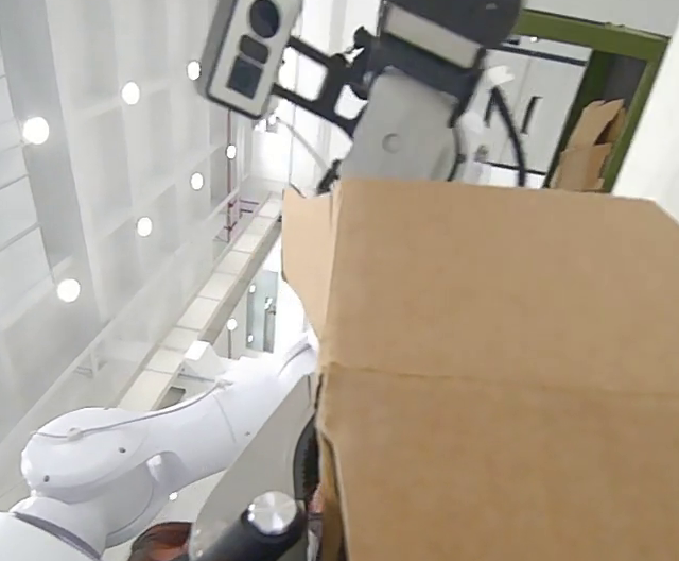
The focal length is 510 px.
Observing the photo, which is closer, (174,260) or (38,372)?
(38,372)

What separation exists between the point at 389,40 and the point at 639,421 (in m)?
0.200

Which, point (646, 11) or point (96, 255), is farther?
point (96, 255)

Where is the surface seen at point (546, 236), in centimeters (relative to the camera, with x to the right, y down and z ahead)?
(4.2, -0.9, 10.5)

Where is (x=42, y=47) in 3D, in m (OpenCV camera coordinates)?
(-2.647, -2.057, 4.751)

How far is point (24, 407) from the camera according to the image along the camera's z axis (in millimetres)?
4854

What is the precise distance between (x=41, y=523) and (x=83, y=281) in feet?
18.831

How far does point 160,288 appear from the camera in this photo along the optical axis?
6599 mm

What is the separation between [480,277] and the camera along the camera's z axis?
0.089 meters

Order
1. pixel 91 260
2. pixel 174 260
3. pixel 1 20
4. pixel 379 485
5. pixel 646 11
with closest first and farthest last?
pixel 379 485 → pixel 646 11 → pixel 1 20 → pixel 91 260 → pixel 174 260

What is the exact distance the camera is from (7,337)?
4740 millimetres

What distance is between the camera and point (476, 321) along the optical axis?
0.252 feet

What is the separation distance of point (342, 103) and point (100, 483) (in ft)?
1.341

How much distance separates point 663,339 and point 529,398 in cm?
2.7

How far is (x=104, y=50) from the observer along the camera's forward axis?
543.0 cm

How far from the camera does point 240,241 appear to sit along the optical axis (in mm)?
7515

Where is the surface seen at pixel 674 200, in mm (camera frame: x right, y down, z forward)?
(263, -66, 402)

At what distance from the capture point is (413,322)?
0.076 m

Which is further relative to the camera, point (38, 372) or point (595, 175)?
point (38, 372)

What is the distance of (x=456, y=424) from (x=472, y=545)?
0.048 feet

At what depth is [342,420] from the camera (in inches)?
2.42

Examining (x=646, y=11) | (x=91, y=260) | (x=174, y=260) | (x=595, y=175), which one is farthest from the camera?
(x=174, y=260)
